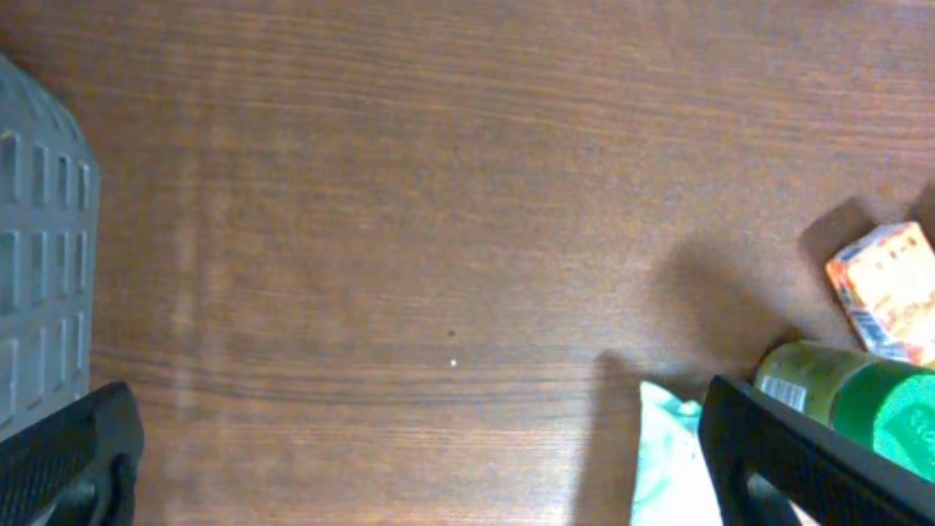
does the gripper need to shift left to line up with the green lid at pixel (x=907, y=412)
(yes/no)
No.
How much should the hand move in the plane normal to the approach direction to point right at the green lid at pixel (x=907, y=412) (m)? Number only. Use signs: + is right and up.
(0.231, -0.132)
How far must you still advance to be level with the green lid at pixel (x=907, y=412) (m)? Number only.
0.129
